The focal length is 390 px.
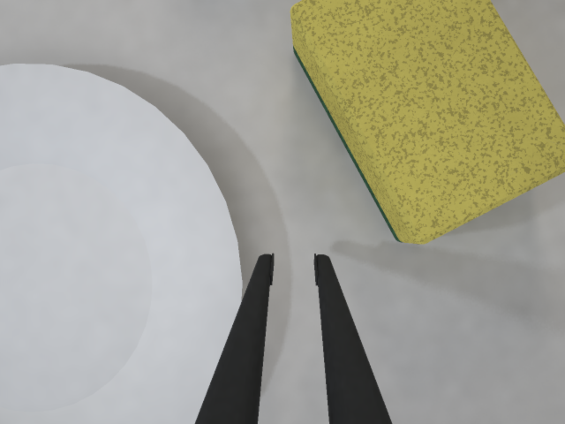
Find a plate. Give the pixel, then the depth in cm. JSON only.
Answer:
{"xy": [106, 256], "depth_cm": 17.5}

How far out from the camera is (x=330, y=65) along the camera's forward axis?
0.466 ft

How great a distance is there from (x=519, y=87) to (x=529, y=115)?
11 millimetres

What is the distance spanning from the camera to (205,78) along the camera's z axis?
0.181 meters

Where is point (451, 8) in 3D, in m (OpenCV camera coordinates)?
(0.060, -0.073, 0.140)

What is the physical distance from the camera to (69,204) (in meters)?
0.178

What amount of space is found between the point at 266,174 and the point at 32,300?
0.392 feet

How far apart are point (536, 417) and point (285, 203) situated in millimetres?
138

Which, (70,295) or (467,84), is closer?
(467,84)

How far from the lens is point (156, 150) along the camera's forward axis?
0.167 meters

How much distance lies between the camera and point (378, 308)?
170 millimetres

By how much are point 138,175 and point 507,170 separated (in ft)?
0.474

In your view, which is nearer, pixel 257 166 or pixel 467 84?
pixel 467 84

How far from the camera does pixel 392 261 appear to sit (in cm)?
17.0

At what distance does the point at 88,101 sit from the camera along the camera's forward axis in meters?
0.170

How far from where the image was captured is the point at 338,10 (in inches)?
5.63

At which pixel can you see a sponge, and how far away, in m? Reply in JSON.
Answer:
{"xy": [430, 106], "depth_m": 0.139}

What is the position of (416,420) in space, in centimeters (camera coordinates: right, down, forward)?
(5.7, 8.8, 16.6)
